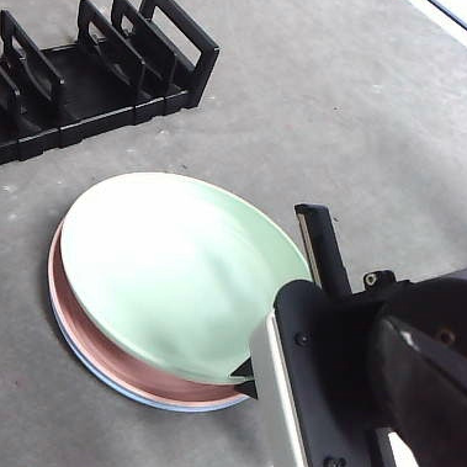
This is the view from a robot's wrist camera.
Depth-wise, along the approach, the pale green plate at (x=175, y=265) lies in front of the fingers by 303 mm.
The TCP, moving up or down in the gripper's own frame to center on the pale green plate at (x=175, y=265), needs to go 135 mm down.
